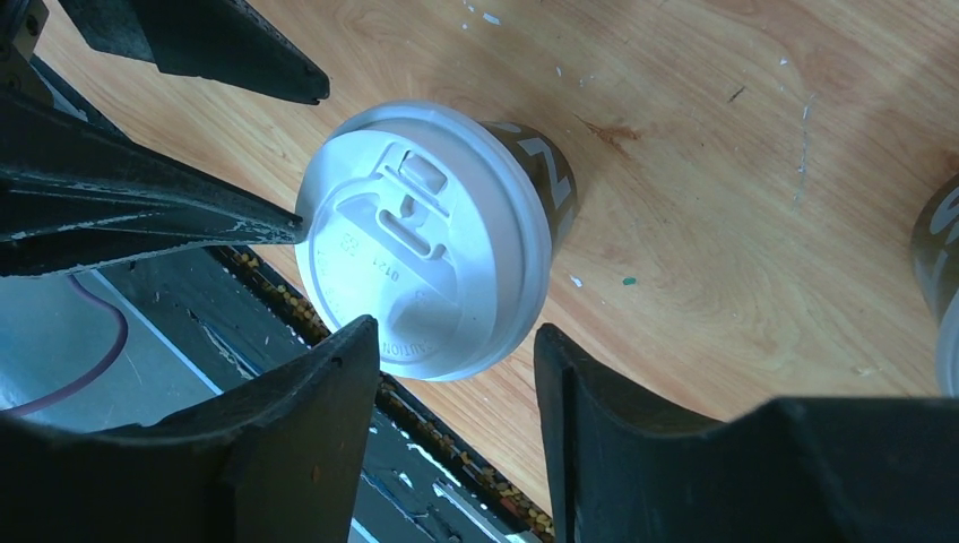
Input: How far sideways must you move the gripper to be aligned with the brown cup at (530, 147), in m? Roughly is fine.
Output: 0.03m right
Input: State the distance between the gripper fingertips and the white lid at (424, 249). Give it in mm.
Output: roughly 27mm
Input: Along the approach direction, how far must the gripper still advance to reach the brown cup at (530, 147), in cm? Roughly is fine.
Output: roughly 8cm
